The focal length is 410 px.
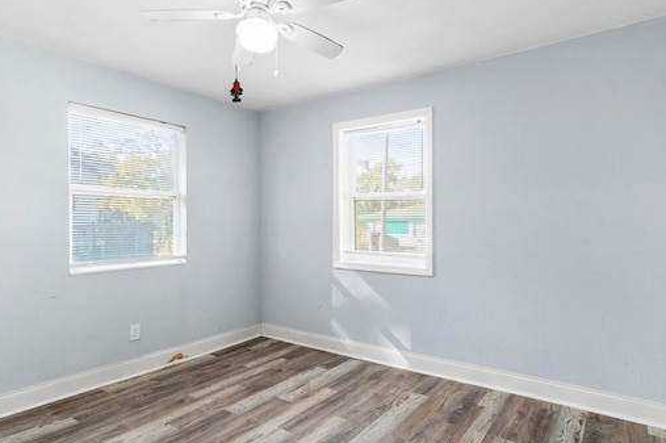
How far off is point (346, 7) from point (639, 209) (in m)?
2.14

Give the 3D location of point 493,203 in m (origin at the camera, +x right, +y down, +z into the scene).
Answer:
(1.20, -0.14, 3.00)

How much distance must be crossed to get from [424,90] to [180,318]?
2926mm

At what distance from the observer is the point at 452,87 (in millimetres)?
3209

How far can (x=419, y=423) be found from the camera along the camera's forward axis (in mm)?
2480

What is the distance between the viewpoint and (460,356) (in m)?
3.14

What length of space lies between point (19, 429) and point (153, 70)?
263cm

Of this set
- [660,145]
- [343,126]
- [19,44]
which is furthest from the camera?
[343,126]

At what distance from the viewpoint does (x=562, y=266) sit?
269 centimetres

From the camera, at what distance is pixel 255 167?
14.6ft

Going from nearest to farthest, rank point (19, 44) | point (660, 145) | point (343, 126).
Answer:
point (660, 145) < point (19, 44) < point (343, 126)

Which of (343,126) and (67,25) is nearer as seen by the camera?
(67,25)

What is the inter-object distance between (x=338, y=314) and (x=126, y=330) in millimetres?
1803

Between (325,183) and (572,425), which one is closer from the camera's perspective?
(572,425)

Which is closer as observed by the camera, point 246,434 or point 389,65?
point 246,434

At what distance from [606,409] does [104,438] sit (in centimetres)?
308

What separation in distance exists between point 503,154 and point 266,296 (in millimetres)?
2805

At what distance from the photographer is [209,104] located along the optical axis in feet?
13.1

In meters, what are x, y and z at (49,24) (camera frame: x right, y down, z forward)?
(-1.73, -1.20, 2.59)

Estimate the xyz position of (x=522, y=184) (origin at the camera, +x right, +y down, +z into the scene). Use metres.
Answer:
(1.36, -0.26, 2.87)

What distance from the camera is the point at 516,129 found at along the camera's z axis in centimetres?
289

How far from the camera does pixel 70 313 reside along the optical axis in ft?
9.90

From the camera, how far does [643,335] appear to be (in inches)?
94.7
